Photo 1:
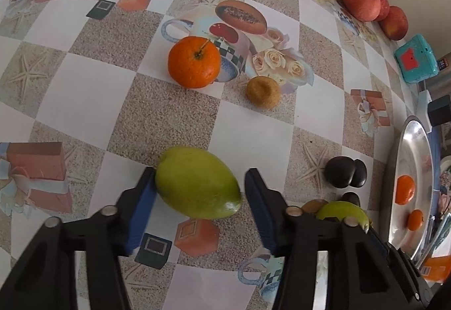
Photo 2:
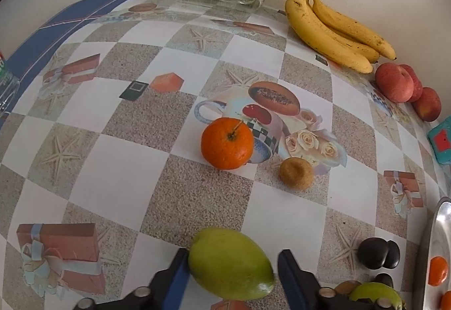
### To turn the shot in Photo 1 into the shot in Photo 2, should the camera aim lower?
no

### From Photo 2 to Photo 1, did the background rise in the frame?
yes

